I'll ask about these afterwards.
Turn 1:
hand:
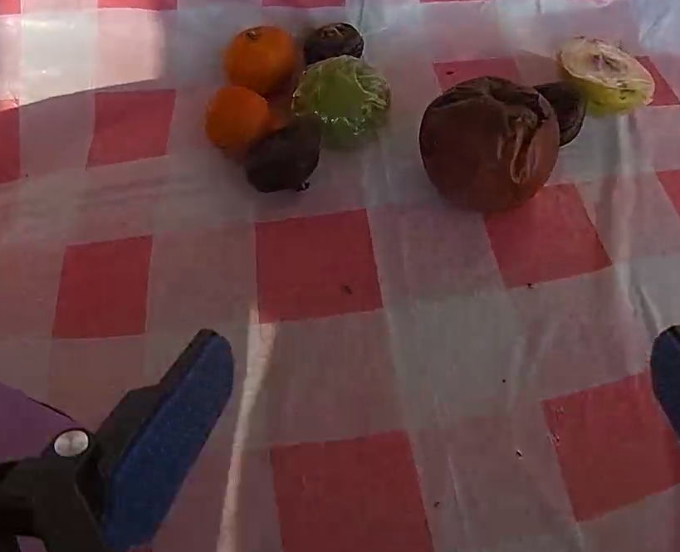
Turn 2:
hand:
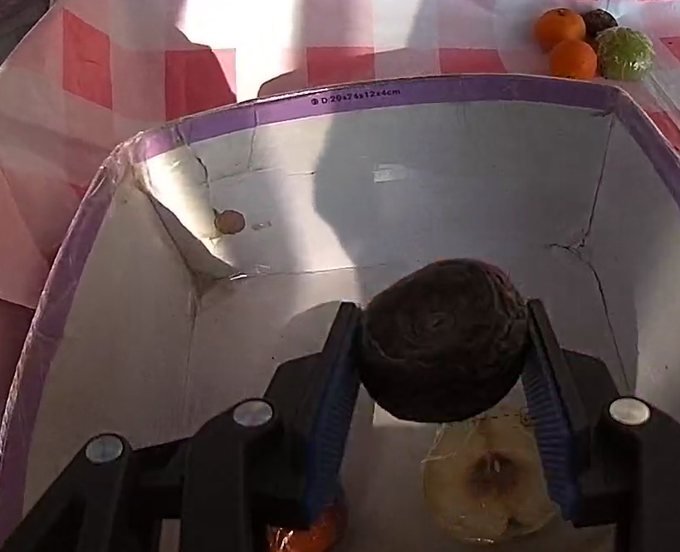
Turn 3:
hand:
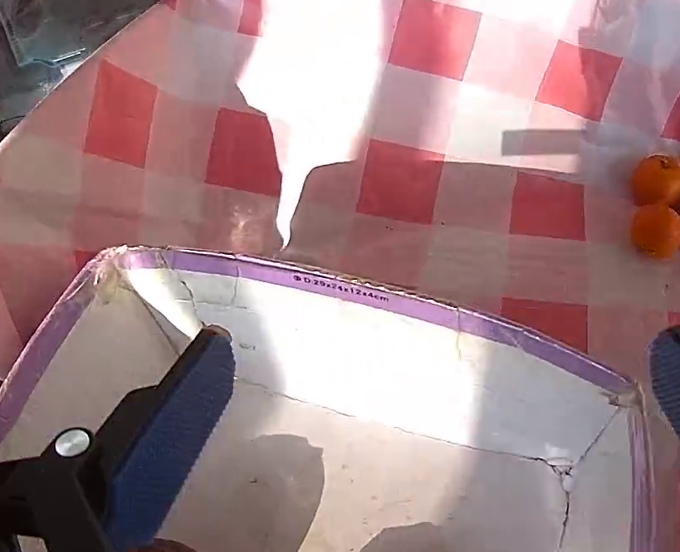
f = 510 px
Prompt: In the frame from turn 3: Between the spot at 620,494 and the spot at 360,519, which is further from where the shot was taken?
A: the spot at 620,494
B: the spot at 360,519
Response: B

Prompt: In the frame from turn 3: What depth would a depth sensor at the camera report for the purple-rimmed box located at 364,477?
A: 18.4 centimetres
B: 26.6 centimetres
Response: B

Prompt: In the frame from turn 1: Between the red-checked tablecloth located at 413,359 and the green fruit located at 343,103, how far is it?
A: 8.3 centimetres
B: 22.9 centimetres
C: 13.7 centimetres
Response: C

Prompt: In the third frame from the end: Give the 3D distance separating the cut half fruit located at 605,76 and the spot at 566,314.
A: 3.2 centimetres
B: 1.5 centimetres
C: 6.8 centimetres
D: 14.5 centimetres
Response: D

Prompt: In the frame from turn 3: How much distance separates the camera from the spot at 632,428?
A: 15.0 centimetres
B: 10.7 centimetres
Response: A

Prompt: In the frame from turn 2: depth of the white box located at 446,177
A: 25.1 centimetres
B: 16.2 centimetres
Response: A

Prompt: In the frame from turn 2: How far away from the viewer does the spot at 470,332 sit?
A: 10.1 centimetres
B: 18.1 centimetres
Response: A

